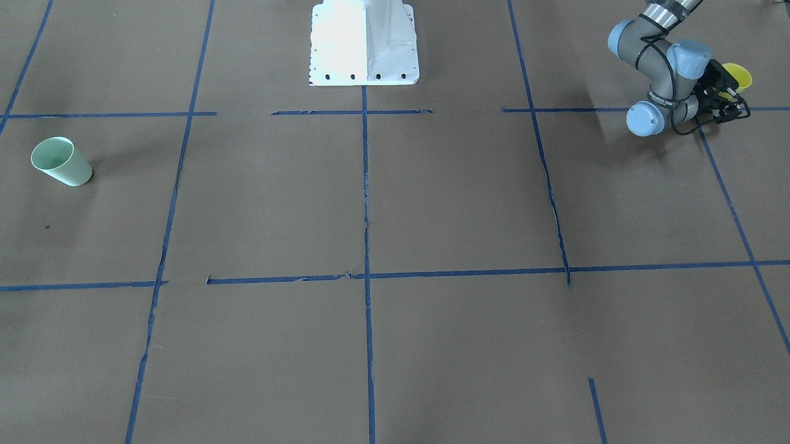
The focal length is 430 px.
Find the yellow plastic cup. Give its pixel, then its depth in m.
(744, 78), 0.999 m
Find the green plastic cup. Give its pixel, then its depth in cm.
(58, 156), 86.9 cm
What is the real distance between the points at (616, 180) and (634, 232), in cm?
12.7
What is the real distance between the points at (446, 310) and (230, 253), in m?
0.44
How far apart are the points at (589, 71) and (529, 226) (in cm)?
48.2
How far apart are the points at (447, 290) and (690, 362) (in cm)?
46.4
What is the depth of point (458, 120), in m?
1.01
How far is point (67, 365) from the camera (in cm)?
74.8
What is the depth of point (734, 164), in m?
0.98
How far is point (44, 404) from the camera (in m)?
0.72
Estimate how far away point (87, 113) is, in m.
0.96
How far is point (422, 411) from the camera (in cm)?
74.2
